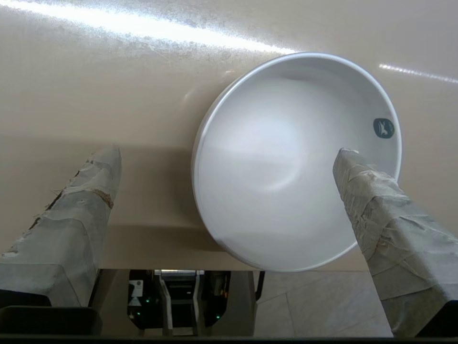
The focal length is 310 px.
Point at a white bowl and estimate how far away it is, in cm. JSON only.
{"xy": [301, 109], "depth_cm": 19.4}
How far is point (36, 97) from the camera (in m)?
0.187
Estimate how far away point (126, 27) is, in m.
0.187
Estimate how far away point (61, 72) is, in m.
0.186
